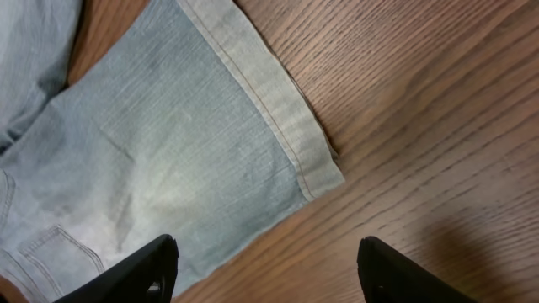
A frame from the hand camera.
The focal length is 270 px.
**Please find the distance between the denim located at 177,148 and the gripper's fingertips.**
Approximately 18.3 centimetres.

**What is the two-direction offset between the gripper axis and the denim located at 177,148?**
8.4 centimetres to the left, 3.3 centimetres down.

